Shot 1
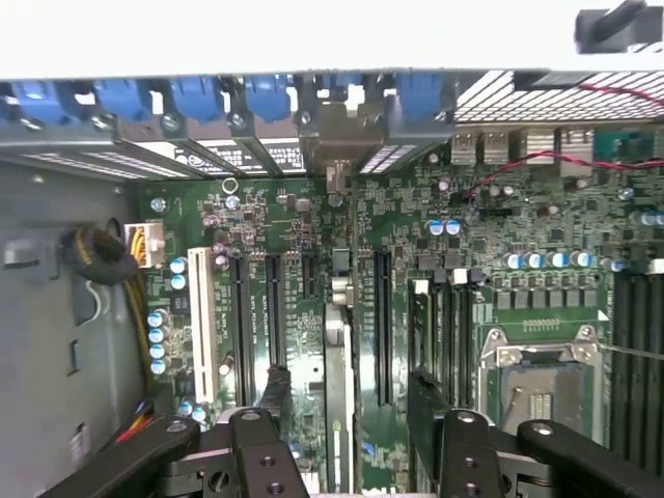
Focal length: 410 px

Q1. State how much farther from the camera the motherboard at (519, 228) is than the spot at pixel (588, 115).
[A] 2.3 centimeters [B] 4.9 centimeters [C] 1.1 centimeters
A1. B

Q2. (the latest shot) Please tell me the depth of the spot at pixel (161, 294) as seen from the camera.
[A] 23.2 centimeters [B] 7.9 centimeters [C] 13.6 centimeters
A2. A

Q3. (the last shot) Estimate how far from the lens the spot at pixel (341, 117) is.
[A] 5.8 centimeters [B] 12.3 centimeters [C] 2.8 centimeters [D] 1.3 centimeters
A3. B

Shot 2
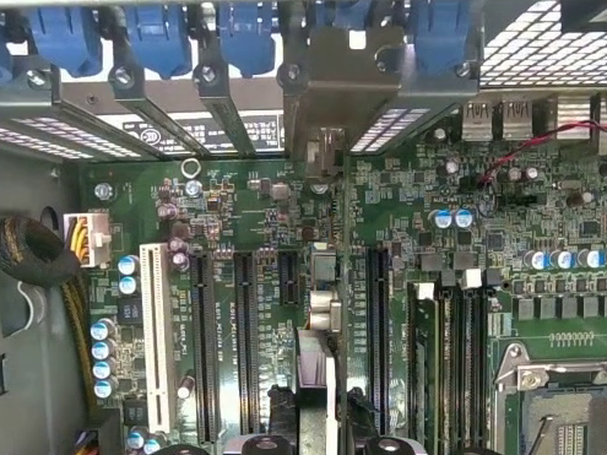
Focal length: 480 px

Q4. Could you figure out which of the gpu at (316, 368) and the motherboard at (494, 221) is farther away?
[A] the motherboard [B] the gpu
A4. A

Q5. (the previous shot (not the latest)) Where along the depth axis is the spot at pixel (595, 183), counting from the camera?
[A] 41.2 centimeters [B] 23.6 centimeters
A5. B

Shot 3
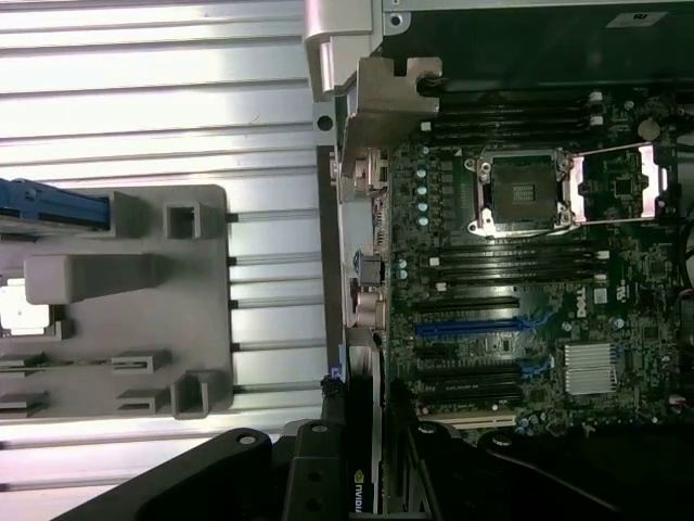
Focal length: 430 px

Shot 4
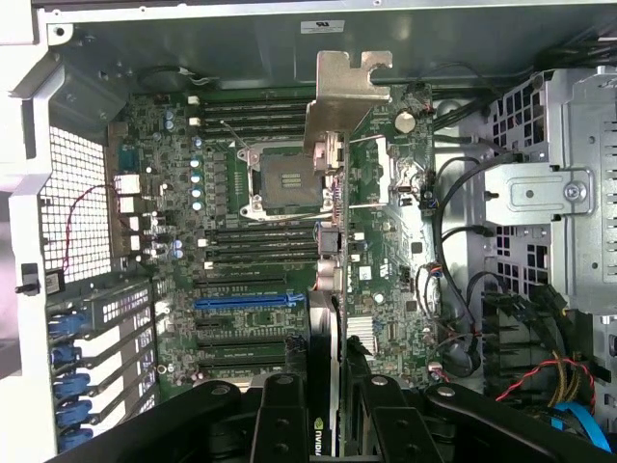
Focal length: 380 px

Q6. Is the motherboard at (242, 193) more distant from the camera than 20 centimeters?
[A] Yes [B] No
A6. A

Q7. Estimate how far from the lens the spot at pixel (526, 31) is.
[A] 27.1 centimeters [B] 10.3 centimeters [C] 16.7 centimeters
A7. A

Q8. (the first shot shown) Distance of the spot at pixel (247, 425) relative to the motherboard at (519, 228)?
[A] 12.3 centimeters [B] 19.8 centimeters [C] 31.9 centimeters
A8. B

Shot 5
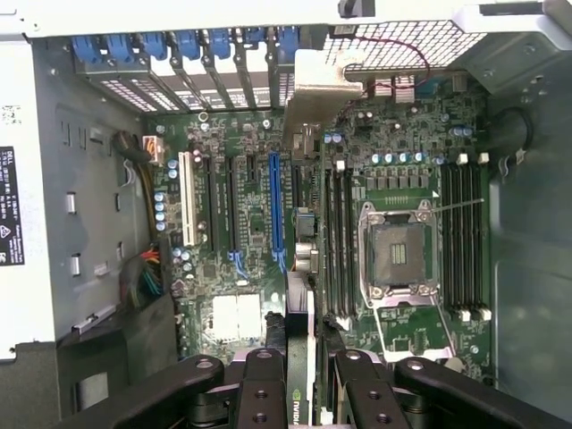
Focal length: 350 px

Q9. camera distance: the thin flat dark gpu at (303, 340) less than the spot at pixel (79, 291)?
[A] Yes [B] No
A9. A

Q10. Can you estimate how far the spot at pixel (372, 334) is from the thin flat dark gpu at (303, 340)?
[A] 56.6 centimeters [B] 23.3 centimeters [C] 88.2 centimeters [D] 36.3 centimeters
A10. B

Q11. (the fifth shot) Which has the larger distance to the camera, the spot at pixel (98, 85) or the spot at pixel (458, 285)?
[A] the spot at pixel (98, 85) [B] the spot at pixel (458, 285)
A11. B

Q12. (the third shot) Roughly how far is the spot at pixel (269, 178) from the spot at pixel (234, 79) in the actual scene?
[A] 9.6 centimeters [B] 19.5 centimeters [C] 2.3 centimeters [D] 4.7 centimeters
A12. A

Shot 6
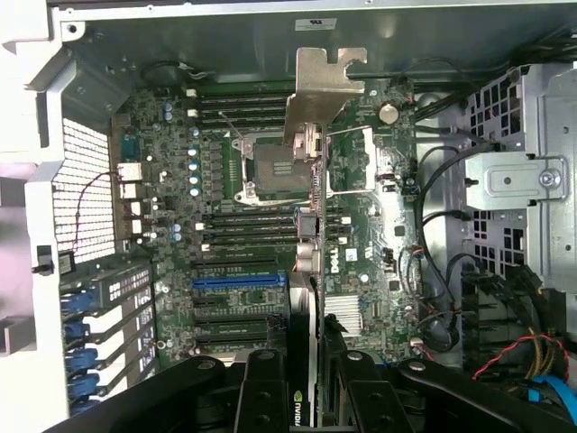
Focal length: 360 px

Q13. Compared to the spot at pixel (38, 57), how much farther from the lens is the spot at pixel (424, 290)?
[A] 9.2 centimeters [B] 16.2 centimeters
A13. B

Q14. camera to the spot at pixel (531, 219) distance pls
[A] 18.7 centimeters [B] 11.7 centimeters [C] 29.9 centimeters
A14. C

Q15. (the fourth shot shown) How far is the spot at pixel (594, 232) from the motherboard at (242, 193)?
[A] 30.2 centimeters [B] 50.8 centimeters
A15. A

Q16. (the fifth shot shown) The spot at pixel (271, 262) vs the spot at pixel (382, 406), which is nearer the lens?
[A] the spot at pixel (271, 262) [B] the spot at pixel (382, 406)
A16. B

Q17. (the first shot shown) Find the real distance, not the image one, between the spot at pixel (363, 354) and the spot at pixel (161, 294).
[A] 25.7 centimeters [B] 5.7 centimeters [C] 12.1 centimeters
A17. C

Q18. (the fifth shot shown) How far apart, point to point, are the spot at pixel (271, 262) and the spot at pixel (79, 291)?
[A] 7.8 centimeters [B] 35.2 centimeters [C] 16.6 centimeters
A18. C

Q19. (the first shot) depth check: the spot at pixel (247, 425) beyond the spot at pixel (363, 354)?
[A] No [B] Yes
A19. A

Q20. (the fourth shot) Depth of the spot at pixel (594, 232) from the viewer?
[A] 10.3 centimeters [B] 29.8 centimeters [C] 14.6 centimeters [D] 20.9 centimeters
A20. B

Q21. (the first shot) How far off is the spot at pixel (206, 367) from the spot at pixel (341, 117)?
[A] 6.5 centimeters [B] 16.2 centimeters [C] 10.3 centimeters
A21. B

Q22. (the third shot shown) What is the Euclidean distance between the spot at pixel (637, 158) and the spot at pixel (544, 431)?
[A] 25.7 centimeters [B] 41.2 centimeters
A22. A

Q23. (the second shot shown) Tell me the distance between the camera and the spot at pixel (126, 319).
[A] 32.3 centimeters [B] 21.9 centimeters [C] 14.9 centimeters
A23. B

